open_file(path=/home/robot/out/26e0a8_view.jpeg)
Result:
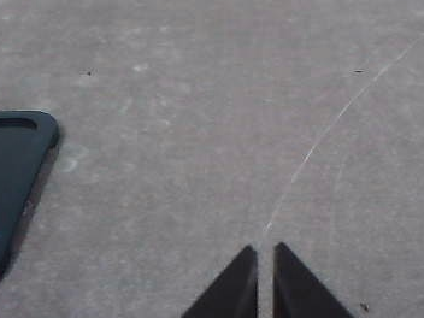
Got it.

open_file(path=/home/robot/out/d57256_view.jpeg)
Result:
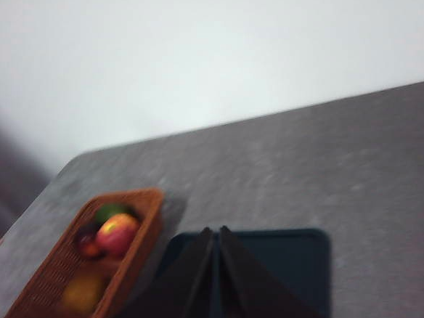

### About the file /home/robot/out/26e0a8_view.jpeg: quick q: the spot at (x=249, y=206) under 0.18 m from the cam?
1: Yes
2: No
2

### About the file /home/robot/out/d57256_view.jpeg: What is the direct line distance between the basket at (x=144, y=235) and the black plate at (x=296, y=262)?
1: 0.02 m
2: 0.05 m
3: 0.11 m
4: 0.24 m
4

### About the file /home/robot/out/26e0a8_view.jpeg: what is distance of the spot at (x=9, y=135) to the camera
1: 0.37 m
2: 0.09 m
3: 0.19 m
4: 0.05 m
1

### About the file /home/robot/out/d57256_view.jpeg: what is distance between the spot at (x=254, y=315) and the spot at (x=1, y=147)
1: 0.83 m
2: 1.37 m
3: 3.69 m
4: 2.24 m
2

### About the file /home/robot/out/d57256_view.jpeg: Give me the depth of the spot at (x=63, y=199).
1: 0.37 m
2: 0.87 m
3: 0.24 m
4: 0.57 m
2

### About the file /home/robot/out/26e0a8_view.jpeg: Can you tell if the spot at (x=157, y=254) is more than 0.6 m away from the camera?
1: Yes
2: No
2

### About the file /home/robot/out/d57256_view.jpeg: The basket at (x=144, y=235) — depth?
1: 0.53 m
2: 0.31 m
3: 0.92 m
1

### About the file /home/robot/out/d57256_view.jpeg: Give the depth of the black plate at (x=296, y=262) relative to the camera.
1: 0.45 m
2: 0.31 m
1

